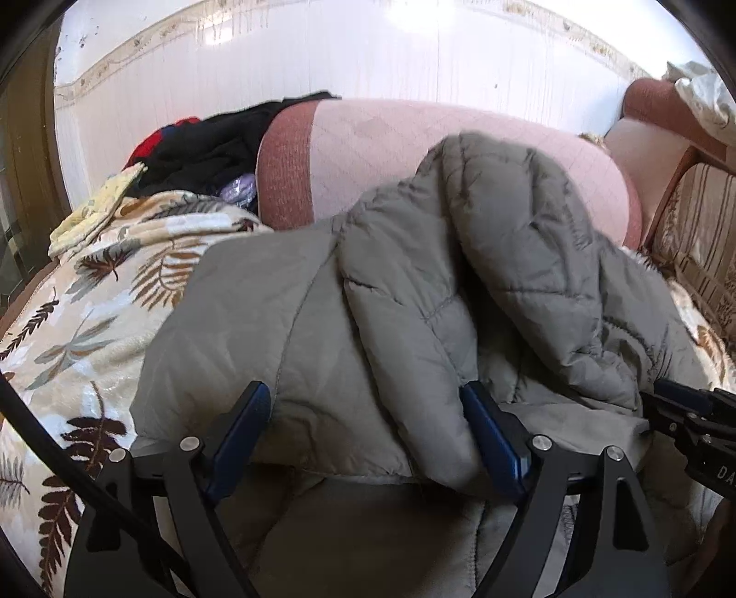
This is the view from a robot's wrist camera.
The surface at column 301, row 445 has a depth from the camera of 0.106 m.
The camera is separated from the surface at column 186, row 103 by 0.477 m.
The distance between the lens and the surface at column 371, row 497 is 0.105 m.
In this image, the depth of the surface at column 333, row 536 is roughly 0.090 m.
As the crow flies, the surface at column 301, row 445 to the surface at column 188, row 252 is 0.322 m.
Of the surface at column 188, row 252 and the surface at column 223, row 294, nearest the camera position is the surface at column 223, row 294.
